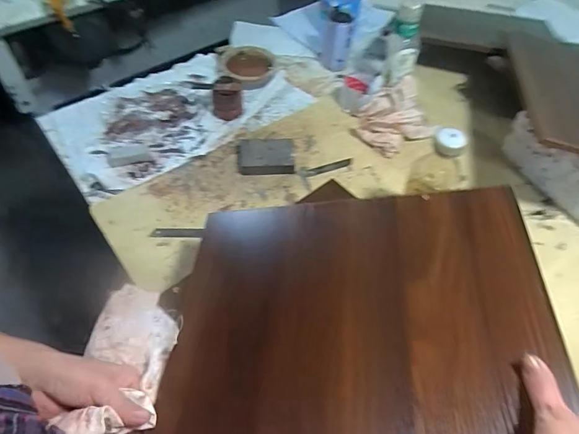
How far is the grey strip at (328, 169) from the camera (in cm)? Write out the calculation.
Opposite edges: (304, 174), (352, 161)
True size ~ 9.1 cm
Size in pixels = sqrt((352 - 304)**2 + (174 - 161)**2) = 50 px
Focal length ~ 410 px
Distance = focal length * true size / size in pixels = 410 * 9.1 / 50 = 74.6 cm
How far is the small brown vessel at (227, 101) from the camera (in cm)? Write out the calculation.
Opposite edges: (227, 76), (227, 121)
True size ~ 9.5 cm
Size in pixels = 121 - 76 = 45 px
Distance = focal length * true size / size in pixels = 410 * 9.5 / 45 = 86.6 cm
